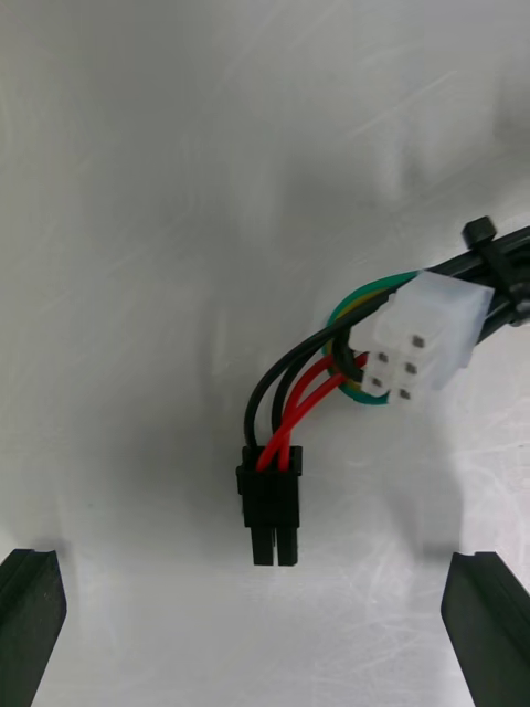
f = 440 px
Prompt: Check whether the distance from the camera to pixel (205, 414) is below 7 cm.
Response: no

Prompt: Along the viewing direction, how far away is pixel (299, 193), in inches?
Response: The camera is 3.5 in from pixel (299, 193).

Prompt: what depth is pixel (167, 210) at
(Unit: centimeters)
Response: That's 9.0 cm.

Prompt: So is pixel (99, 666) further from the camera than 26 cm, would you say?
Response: no

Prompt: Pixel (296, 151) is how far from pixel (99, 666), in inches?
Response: Estimated: 5.6 in.

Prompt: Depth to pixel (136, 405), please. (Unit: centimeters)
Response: 10.1 cm from the camera.

